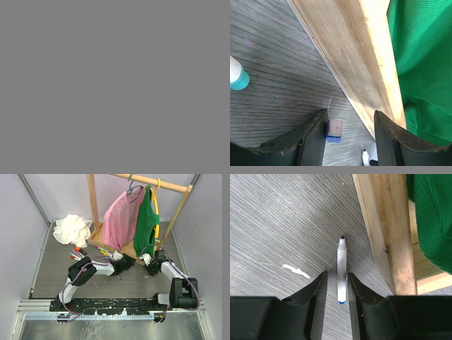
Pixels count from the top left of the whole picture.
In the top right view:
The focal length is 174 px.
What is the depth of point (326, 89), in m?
0.146
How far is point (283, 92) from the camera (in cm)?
11.2
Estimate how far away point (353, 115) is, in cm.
19.5
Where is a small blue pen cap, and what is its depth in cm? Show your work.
Location: (335, 131)
Edge pixels: (332, 142), (335, 120)
Size in pixels = sqrt((335 - 332)^2 + (142 - 120)^2) = 22 px
Actual size: about 1.9 cm
Distance = focal length * actual size / size in pixels = 174 * 1.9 / 22 = 15.0 cm
